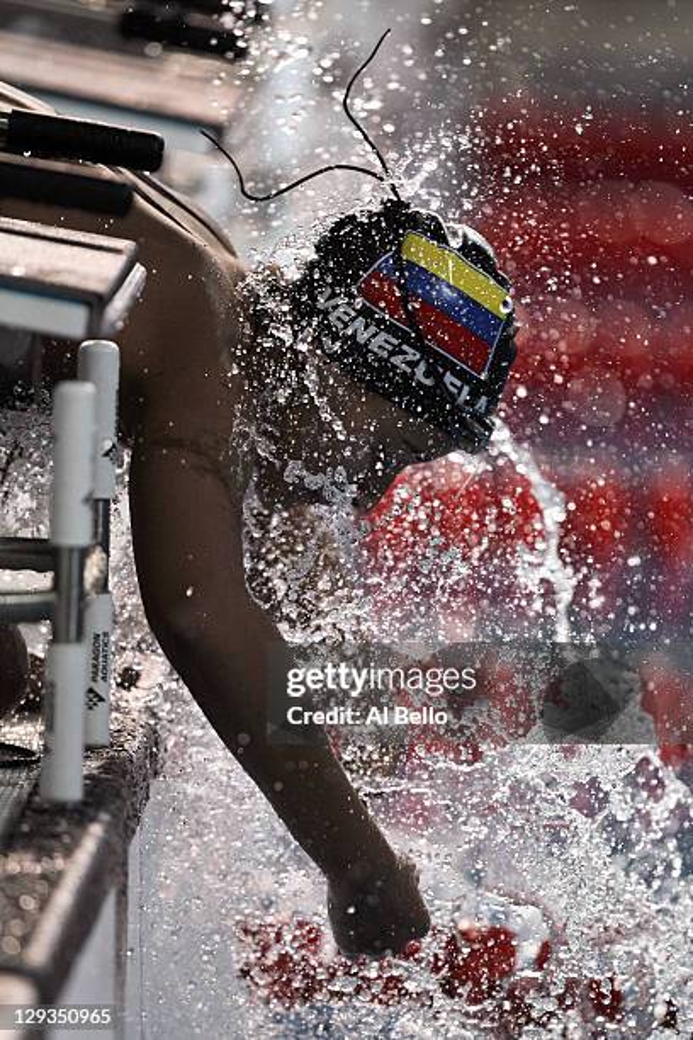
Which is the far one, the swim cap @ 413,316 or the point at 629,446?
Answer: point at 629,446
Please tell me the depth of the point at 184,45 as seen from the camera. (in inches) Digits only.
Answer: 69.0
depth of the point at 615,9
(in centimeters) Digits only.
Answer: 180.2
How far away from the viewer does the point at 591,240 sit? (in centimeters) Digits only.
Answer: 192.0
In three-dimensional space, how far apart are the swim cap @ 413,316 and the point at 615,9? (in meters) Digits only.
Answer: 0.421
